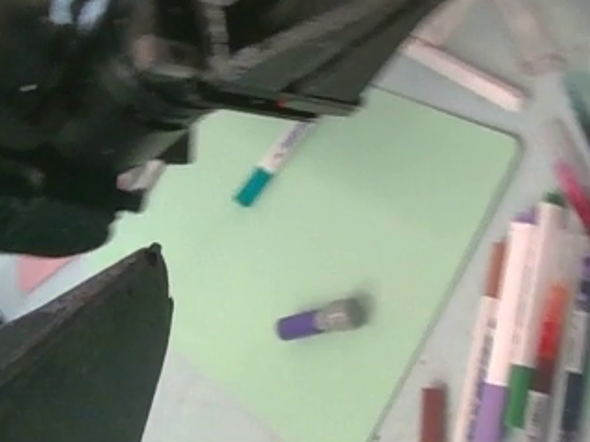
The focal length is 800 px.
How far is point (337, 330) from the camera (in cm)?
47.3
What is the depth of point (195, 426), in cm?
51.2
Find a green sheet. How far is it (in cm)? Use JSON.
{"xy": [361, 226], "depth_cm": 49.8}
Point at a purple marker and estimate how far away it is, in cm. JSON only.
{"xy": [339, 315], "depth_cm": 46.5}
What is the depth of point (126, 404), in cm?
12.3
